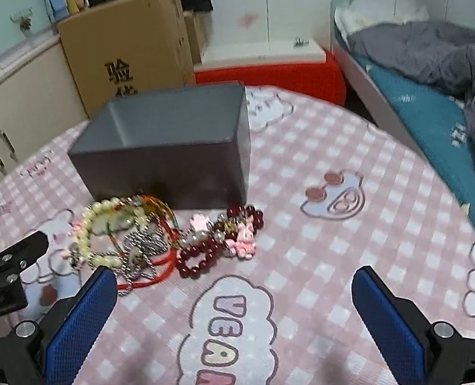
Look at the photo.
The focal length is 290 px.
What is the depth value of pixel (x=78, y=170) (cm)?

around 22.4 cm

Compute the norm of the vector from the box at (x=168, y=158) to pixel (x=91, y=138). (in cm)

around 9.7 cm

The box at (x=168, y=158) — depth (cm)?

around 20.8 cm

Checking: how far is pixel (x=277, y=381) from my camera right now (cm)?

around 14.2 cm

Please verify whether the lens is less than 50 cm from pixel (x=45, y=212).

yes

Guess how far pixel (x=91, y=138) is from the lens. (in cm)

around 24.5 cm

Quick one: pixel (x=91, y=382) or pixel (x=279, y=192), which is farther out from the camera?

pixel (x=279, y=192)

